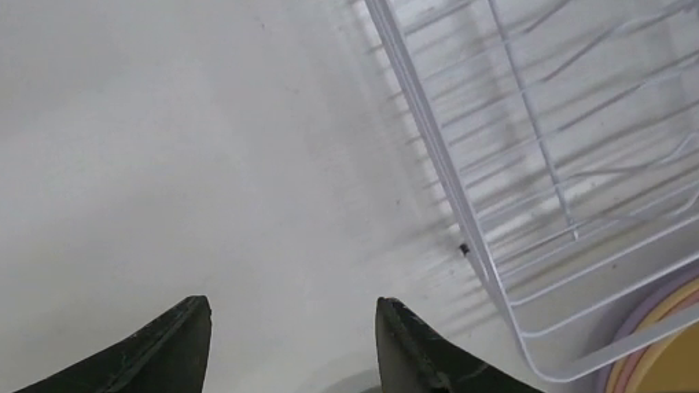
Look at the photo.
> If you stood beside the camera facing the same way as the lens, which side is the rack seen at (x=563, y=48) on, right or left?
right
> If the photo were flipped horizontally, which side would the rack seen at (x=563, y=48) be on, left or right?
left
